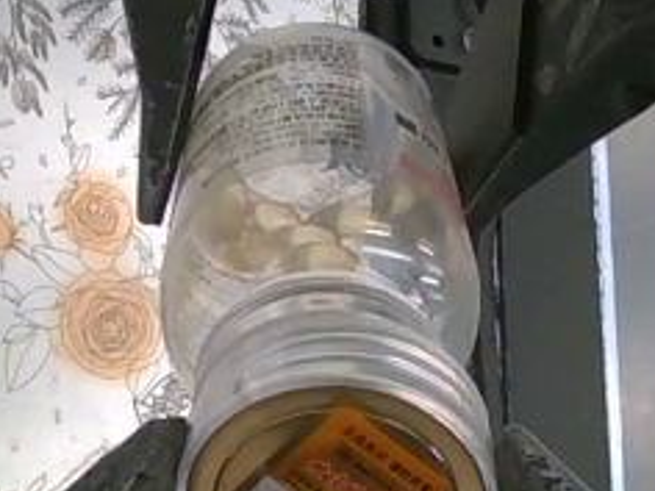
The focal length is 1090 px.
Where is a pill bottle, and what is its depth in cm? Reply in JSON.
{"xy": [323, 276], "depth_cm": 14.7}
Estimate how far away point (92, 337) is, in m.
0.399
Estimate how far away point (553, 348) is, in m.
0.498
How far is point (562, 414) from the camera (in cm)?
49.5
